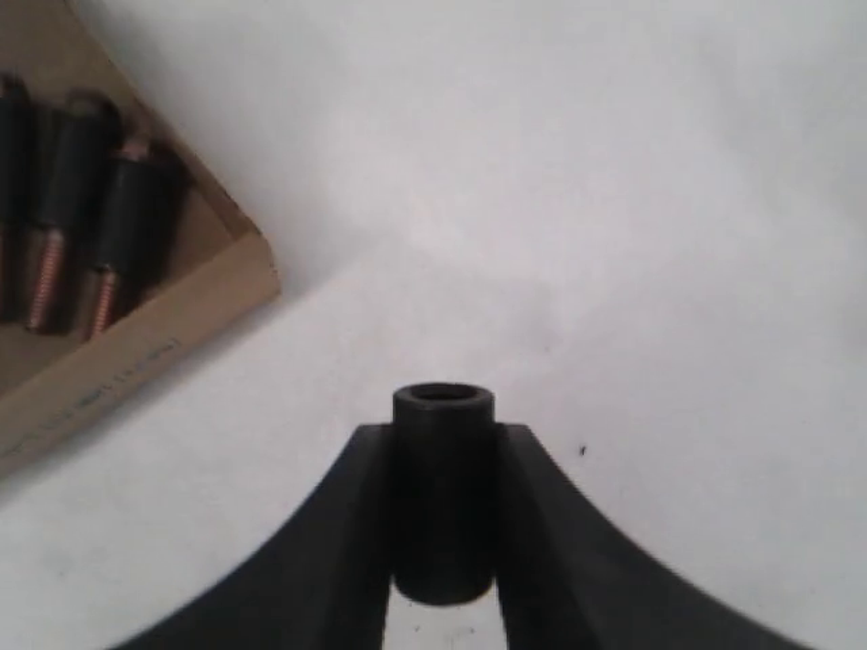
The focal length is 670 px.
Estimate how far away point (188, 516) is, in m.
0.209
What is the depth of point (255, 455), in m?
0.216
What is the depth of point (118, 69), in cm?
23.8
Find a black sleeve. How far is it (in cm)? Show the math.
Location: (445, 528)
Edge pixels: (438, 606), (448, 384)
Span in pixels = sqrt((448 - 438)**2 + (606 - 384)**2) = 222 px
True span ~ 3.6 cm
Depth = focal length * true span / span in pixels = 670 * 3.6 / 222 = 10.9 cm
